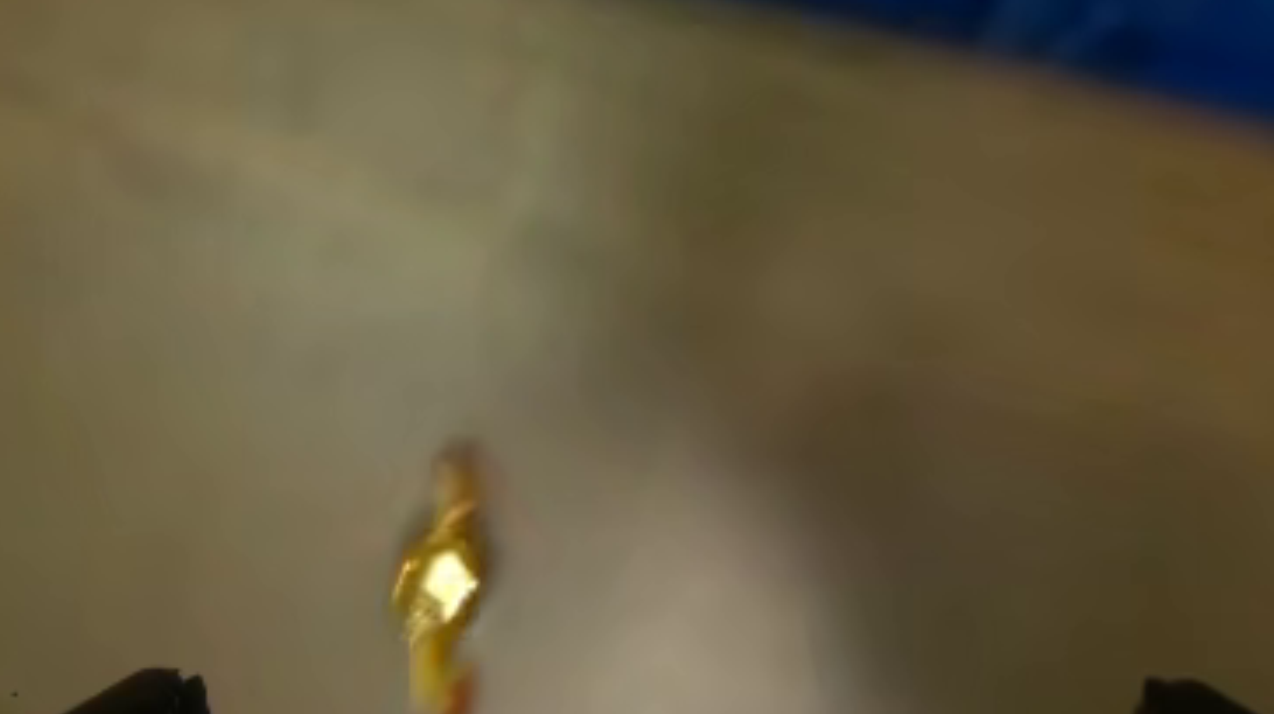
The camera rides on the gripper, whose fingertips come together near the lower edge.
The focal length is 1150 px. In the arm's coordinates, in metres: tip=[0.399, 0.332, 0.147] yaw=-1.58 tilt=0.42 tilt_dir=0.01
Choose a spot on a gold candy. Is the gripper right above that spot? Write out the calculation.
Gold candy: pixel (439, 603)
Spot straight below the gripper: (697, 413)
Offset right in the image ≈ -0.057 m
Offset up in the image ≈ -0.044 m
Image right, in the arm's axes = (cos(yaw), sin(yaw)) = (cos(-1.58), sin(-1.58)) = (-0.009, -1.000)
Image up, in the arm's axes = (-sin(yaw), cos(yaw)) = (1.000, -0.009)
Move = offset right * image right + offset up * image up = -0.057 * (-0.009, -1.000) + (-0.044) * (1.000, -0.009) = (-0.043, 0.057) m
Target = tip + move = (0.399, 0.332) + (-0.043, 0.057) = (0.356, 0.389) m
Length of the move = sqrt((-0.043)^2 + 0.057^2) = 0.071 m
Lined up (within 0.02 m)? 0.071 >= 0.02, so no
